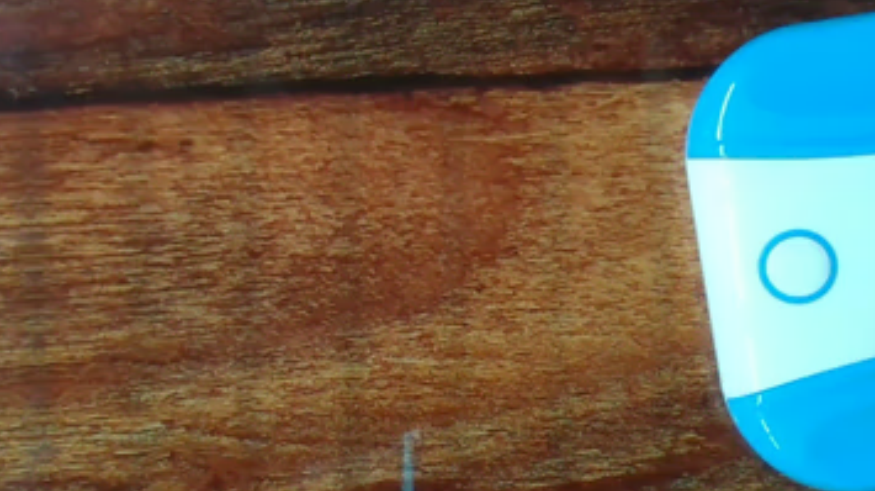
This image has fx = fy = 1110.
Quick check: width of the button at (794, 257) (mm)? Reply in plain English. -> To grasp the button at (794, 257), the gripper must open about 27 mm.
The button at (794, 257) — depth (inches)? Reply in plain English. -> Relative to the camera, the button at (794, 257) sits at a depth of 15.7 in.
